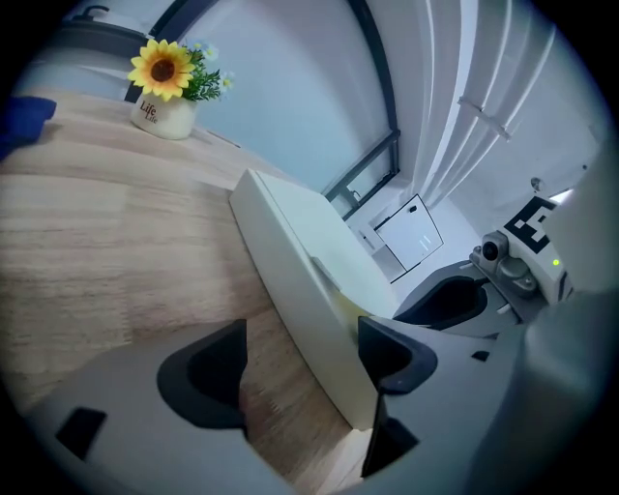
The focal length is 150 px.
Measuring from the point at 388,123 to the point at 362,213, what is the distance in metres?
1.338

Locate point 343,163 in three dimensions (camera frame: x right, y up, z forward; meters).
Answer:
(0.379, 0.850, 1.306)

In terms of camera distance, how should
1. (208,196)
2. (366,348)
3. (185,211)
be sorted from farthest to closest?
(208,196)
(185,211)
(366,348)

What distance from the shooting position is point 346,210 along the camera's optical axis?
87.52 inches

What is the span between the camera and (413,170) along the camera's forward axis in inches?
59.08

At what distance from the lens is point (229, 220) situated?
0.167 metres

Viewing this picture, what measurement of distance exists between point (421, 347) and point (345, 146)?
1.463 m

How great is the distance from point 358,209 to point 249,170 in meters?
2.331

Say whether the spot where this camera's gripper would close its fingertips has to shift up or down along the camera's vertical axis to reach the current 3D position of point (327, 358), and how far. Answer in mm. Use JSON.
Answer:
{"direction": "down", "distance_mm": 37}

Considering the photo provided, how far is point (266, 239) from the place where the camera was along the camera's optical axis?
0.141 meters

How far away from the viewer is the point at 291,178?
630 millimetres

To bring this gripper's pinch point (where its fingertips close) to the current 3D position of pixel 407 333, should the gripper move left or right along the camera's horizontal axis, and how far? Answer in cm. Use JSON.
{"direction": "right", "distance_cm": 3.8}

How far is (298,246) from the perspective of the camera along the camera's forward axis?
12.5 centimetres

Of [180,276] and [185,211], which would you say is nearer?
[180,276]

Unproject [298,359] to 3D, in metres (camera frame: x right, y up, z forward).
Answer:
(-0.007, -0.101, 0.114)

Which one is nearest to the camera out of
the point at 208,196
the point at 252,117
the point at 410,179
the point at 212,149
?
the point at 208,196

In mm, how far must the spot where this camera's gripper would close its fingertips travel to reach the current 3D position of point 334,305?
17

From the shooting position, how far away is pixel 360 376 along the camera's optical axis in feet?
0.265

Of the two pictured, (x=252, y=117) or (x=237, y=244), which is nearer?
(x=237, y=244)

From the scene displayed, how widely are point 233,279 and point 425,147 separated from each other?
6.859 ft

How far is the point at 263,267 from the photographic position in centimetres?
14.3

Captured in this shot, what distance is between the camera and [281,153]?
0.888 meters

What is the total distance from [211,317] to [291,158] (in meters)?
1.135

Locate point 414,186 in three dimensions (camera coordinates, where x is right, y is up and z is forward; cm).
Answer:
(182.0, 105.4, 199.6)

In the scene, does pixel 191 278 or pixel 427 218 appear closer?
pixel 191 278

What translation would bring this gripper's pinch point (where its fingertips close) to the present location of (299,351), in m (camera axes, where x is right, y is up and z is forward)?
(-0.014, -0.044, 0.011)
